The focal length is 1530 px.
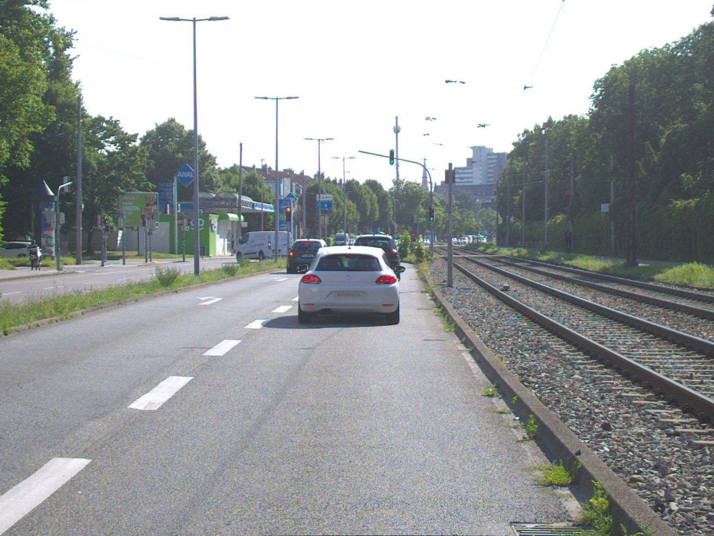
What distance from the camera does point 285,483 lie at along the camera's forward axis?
31.2 ft

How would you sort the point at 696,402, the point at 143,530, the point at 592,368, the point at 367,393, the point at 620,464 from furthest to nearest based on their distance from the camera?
1. the point at 592,368
2. the point at 367,393
3. the point at 696,402
4. the point at 620,464
5. the point at 143,530

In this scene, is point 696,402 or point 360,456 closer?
point 360,456

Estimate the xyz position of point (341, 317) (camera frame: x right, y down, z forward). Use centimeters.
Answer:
(-26, 83, 2591)

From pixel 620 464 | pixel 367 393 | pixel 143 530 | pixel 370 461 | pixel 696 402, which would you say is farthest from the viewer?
pixel 367 393

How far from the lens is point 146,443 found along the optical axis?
11.3 m

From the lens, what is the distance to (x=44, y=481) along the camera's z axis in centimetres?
944

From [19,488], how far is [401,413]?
4918 millimetres

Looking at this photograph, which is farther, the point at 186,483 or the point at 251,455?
the point at 251,455

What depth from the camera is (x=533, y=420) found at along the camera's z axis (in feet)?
42.9

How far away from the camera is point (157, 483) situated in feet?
31.2

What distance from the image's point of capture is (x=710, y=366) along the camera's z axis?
17886 millimetres

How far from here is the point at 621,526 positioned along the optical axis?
797cm

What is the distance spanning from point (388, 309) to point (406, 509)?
1714cm

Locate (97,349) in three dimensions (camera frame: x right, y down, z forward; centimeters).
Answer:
(-345, 108, 2030)

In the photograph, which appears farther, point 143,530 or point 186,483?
point 186,483

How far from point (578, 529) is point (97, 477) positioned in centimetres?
313

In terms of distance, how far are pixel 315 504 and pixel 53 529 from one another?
61.8 inches

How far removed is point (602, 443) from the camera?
35.8ft

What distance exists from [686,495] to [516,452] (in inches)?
97.4

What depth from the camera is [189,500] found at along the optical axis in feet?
29.2

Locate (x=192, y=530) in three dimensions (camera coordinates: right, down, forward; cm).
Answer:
(-87, 138, 810)

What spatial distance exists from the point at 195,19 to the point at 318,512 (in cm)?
4358
